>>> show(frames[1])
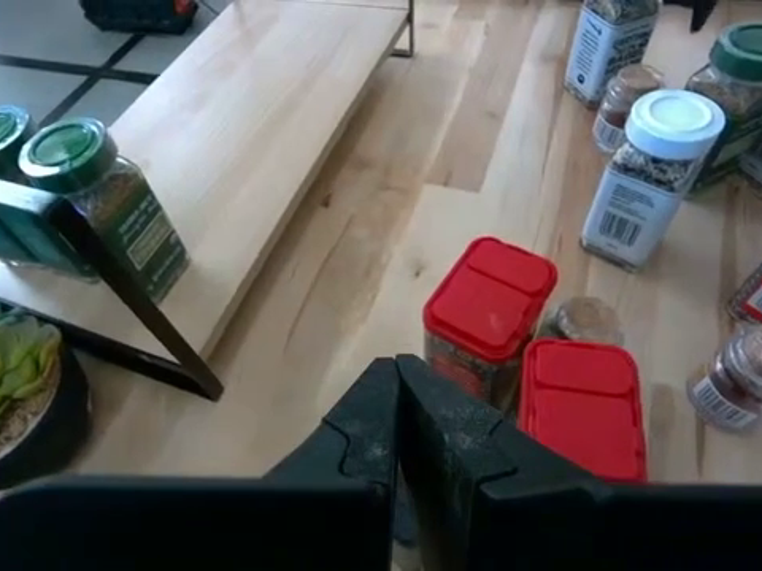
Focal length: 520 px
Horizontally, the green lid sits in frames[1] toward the right.
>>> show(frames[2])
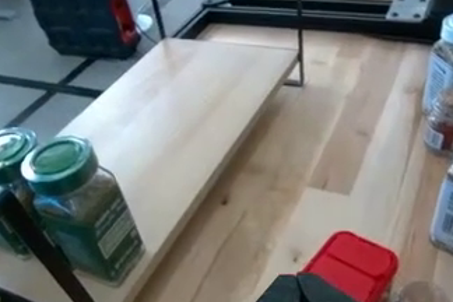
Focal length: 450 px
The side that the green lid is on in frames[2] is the left.
